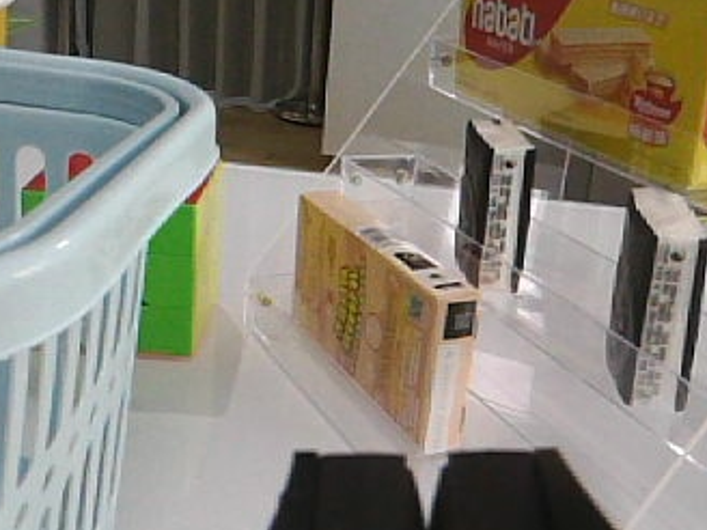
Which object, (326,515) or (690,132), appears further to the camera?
(690,132)

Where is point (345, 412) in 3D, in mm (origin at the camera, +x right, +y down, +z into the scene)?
(-4, 75, 542)

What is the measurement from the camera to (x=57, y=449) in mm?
316

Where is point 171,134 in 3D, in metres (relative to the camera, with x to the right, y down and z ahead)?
(-0.055, -0.040, 0.326)

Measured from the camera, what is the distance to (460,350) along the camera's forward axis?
1.594 feet

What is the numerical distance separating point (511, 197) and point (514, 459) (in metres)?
0.391

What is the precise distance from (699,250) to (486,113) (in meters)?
0.218

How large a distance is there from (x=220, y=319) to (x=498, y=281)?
199 mm

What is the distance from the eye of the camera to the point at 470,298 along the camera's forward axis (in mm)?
478

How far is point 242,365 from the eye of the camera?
58.2cm

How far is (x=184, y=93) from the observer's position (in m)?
0.377

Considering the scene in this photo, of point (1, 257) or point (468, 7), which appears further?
point (468, 7)

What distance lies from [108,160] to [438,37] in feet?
1.155

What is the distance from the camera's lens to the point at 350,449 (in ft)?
1.676

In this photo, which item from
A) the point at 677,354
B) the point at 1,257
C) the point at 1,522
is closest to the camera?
the point at 1,257

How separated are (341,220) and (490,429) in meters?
0.132

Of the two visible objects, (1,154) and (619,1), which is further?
(619,1)

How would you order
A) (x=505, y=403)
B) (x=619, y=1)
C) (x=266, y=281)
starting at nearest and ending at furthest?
1. (x=619, y=1)
2. (x=505, y=403)
3. (x=266, y=281)

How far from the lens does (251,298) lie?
653 mm

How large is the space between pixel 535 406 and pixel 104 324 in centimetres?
29.1

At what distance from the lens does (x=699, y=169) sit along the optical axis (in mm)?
455

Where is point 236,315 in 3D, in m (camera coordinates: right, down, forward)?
(-0.070, 0.030, 0.642)

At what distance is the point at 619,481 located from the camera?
0.502 meters
